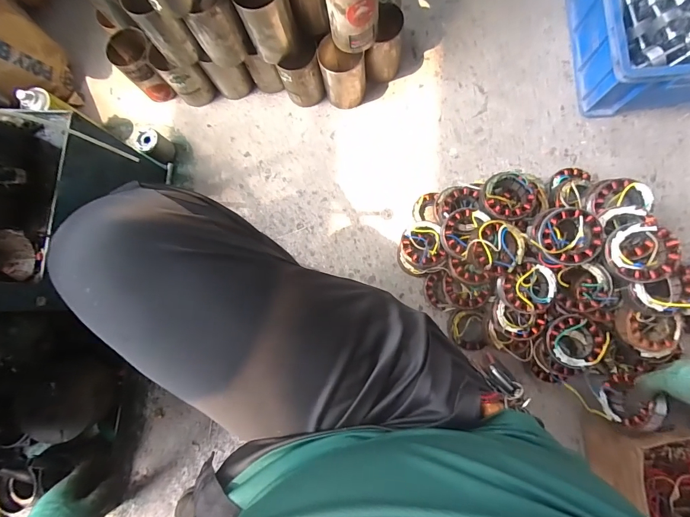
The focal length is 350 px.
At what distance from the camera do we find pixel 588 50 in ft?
2.372

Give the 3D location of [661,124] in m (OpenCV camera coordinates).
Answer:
(0.665, -0.281, 0.740)

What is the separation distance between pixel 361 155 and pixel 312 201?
5.95 inches

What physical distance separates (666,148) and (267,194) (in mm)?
852

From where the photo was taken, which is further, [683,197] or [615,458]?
[683,197]

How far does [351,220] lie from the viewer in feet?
2.551

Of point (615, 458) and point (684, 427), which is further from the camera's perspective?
point (615, 458)

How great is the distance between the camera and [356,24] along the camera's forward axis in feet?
2.014

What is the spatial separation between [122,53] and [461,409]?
937 mm

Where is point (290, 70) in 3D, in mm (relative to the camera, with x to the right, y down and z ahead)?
(-110, -378, 709)

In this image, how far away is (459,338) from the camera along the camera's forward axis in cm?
68.1

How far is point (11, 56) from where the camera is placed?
0.743 metres

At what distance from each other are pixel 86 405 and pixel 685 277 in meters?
1.046

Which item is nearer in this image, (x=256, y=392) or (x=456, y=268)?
(x=256, y=392)

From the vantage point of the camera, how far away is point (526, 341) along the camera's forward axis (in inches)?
25.41

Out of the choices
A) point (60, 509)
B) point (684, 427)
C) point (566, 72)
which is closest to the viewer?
point (60, 509)

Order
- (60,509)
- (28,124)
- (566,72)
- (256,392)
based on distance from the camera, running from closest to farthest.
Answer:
(256,392), (60,509), (28,124), (566,72)

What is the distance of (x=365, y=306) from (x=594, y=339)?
1.534ft

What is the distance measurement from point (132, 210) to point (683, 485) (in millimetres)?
945

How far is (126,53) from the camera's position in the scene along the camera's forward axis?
30.24 inches

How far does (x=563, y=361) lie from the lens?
59.2 cm

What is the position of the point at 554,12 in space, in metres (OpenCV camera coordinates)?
(0.472, -0.554, 0.792)

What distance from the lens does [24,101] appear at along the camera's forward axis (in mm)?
668
